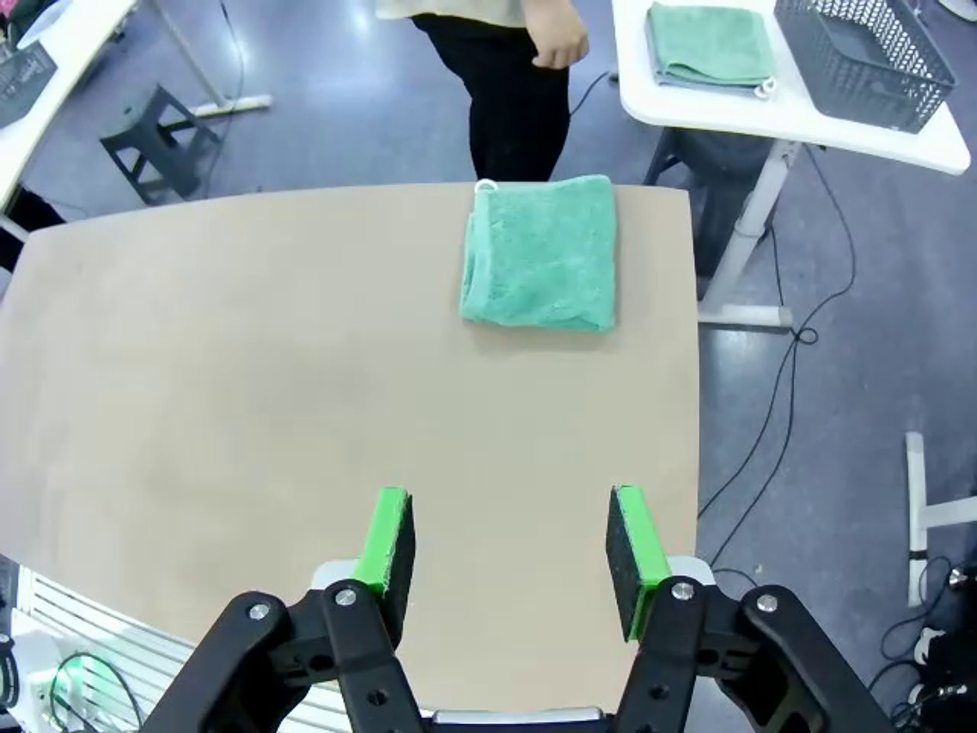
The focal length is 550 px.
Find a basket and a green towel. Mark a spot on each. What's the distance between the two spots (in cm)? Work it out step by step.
Basket: pixel (877, 87), depth: about 55.8 cm
Green towel: pixel (541, 240), depth: about 60.5 cm
Difference across the image: about 54.3 cm
Depth difference = 60.5 - 55.8 = 4.7 cm
Total distance = sqrt(difference across the image^2 + depth difference^2) = sqrt(54.3^2 + 4.7^2) = 54.5 cm
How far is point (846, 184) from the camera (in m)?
1.551
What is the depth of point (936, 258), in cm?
141.9
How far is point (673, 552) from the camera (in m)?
0.499
